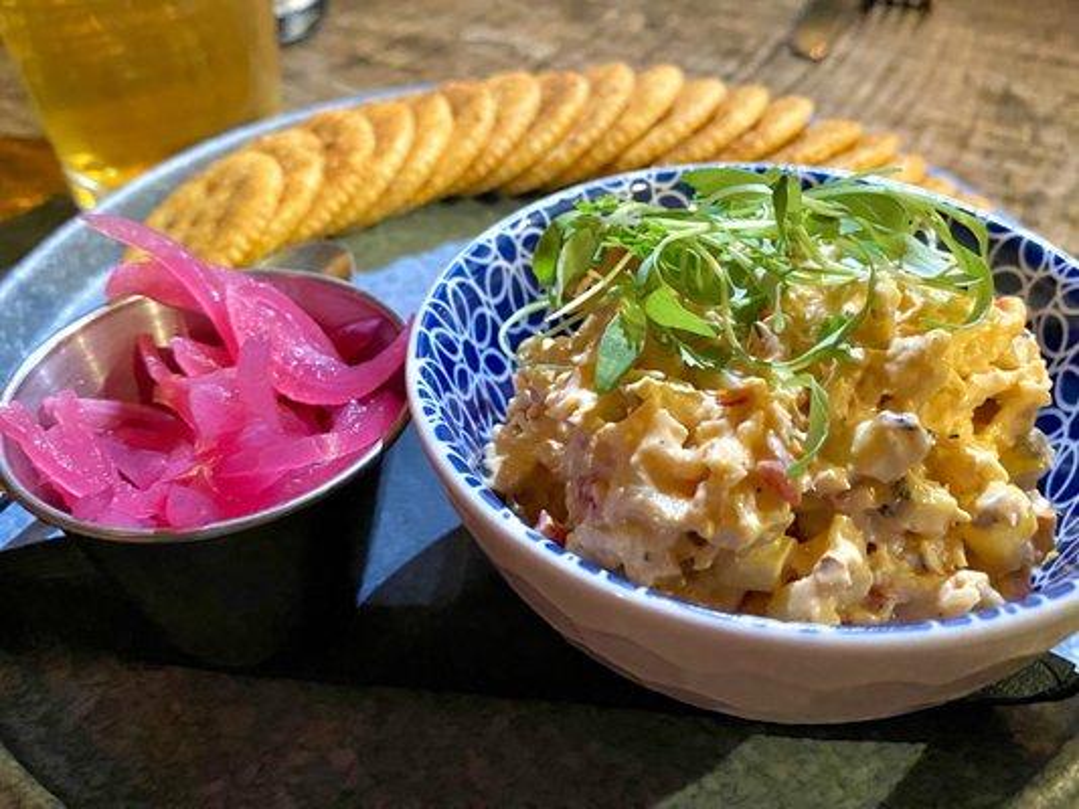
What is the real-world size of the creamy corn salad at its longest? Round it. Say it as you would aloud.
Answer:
Ten centimetres
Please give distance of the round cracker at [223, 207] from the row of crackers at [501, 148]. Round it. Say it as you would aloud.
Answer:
Eight centimetres
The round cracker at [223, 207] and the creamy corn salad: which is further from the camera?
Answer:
The round cracker
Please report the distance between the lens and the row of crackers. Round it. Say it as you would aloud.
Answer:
Forty-seven centimetres
